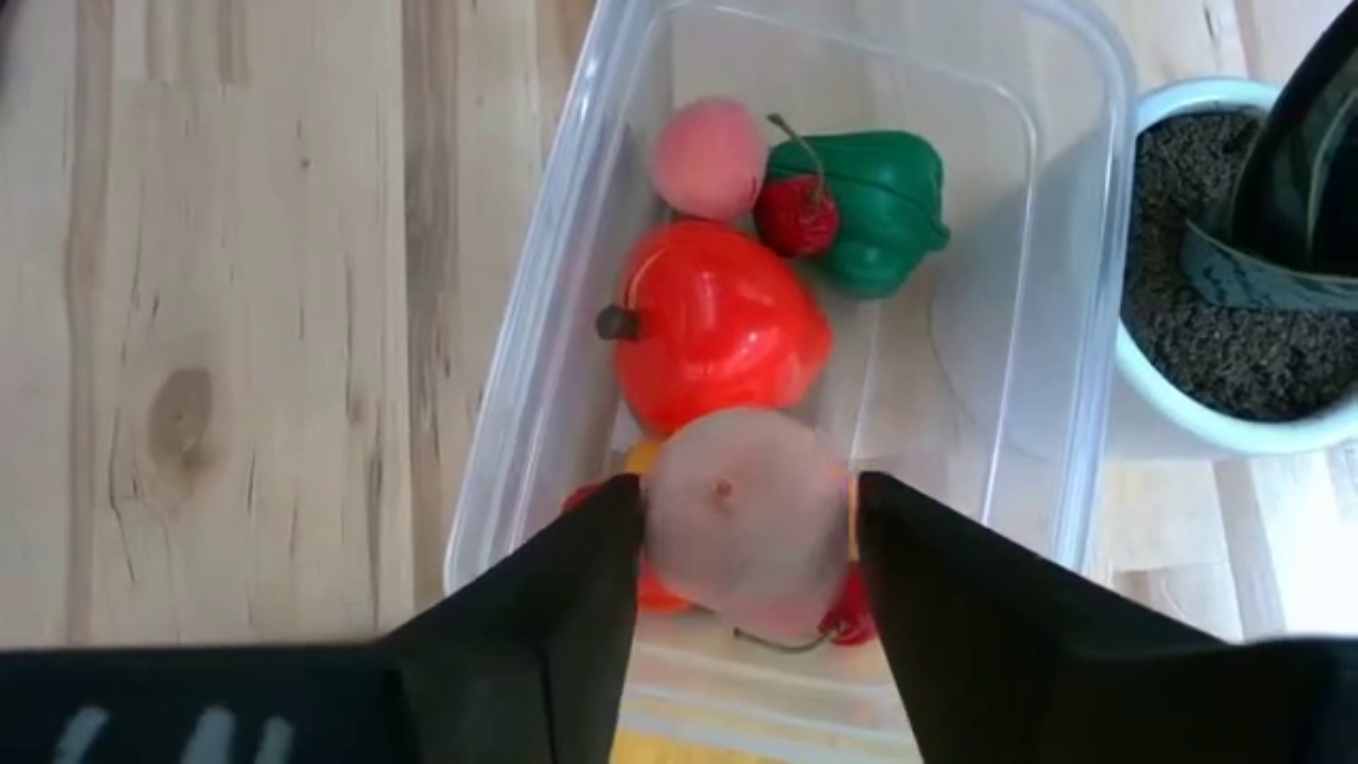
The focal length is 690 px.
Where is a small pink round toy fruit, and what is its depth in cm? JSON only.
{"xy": [709, 155], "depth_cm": 17.3}
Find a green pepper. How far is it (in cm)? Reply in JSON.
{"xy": [883, 166], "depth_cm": 19.1}
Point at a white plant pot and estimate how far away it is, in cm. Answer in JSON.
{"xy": [1161, 425], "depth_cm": 16.4}
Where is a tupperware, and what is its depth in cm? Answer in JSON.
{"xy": [955, 402], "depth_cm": 22.9}
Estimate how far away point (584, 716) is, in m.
0.07
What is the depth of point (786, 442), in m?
0.10
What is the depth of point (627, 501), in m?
0.09
